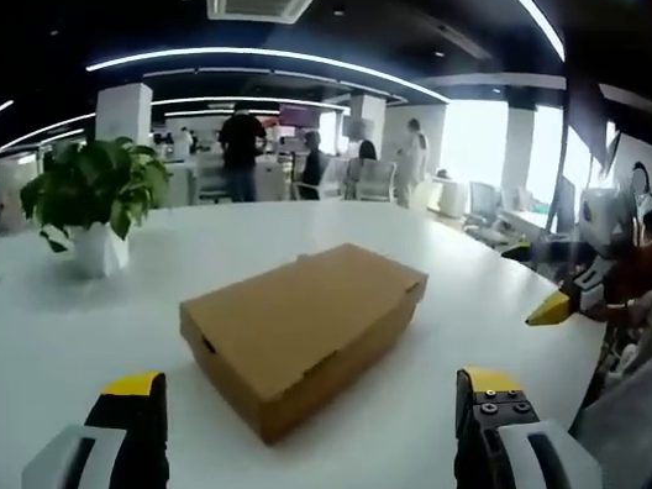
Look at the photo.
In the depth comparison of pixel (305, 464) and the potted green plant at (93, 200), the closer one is pixel (305, 464).
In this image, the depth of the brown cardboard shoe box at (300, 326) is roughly 0.238 metres.
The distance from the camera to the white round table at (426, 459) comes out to 0.179 metres.
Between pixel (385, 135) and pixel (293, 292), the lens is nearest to pixel (293, 292).
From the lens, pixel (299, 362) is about 0.195 metres away.
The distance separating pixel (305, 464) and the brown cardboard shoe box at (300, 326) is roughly 0.138 metres.
